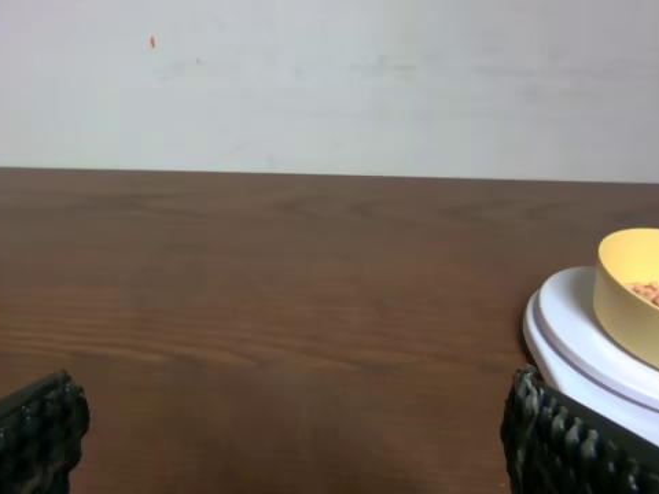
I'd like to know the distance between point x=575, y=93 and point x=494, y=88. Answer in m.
About 0.102 m.
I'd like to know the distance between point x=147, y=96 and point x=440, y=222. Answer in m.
About 0.392 m.
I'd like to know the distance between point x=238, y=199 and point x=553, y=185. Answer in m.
About 0.414 m.
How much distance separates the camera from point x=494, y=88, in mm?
Looks like 561 mm.
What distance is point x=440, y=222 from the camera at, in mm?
I'd say 504 mm.
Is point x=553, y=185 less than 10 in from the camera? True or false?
false
